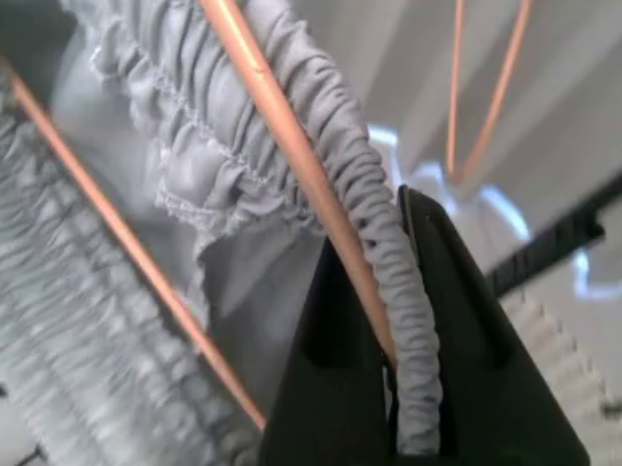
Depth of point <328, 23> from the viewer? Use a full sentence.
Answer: From the viewpoint of this photo, point <328, 23> is 1212 mm away.
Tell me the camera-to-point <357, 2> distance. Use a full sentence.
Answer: Relative to the camera, point <357, 2> sits at a depth of 1133 mm.
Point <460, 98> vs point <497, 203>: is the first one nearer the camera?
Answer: Yes
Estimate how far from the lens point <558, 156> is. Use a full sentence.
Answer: Along the camera's viewing axis, point <558, 156> is 1167 mm out.
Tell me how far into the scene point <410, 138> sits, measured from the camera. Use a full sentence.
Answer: The distance between the lens and point <410, 138> is 1324 mm.
